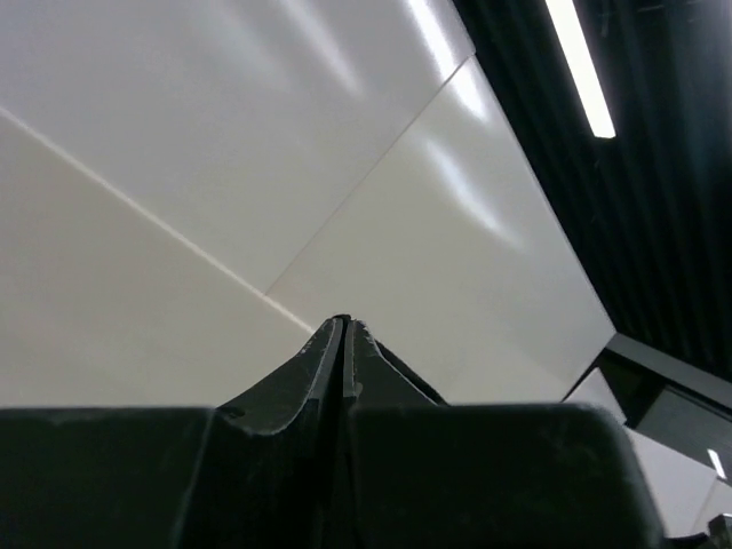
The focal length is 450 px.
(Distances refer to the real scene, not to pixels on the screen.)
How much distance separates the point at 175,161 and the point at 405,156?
0.426 meters

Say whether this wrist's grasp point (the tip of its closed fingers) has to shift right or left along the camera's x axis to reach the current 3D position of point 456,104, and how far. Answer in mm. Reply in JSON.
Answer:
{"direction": "right", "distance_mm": 203}

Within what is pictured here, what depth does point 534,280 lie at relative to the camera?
1238mm

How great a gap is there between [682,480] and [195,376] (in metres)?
1.190

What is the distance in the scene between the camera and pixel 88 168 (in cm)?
61.5

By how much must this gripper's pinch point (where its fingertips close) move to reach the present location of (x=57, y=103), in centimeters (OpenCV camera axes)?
(-38.7, -24.8, 42.6)

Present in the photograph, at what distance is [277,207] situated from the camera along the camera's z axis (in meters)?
0.783

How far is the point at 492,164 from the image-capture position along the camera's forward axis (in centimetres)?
99.4

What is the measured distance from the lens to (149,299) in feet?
2.335

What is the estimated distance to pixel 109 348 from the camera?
706 millimetres

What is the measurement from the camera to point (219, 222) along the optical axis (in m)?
0.741

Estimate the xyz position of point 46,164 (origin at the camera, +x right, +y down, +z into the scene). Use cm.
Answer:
(-41.3, -15.5, 58.6)

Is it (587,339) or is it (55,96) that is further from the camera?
(587,339)

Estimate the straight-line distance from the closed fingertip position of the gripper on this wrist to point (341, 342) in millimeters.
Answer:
32

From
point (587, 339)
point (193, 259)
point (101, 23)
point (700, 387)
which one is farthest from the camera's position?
point (700, 387)

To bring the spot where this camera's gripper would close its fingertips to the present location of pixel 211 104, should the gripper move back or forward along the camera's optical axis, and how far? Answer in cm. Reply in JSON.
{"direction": "forward", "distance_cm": 51.8}

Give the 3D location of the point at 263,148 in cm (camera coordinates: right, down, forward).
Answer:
(-15.5, -21.9, 73.3)

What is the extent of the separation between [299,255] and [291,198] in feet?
0.364

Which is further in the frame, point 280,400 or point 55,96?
point 55,96

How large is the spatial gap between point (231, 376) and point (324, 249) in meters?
0.298

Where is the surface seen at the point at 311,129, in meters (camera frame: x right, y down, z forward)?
(-0.078, -0.259, 0.762)

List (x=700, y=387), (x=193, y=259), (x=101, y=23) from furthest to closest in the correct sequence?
(x=700, y=387) > (x=193, y=259) > (x=101, y=23)

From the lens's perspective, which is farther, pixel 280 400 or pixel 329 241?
pixel 329 241

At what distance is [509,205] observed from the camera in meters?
1.070

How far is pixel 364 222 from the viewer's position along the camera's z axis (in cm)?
88.7

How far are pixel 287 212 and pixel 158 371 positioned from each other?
354mm

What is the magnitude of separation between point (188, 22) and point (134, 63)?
0.094m
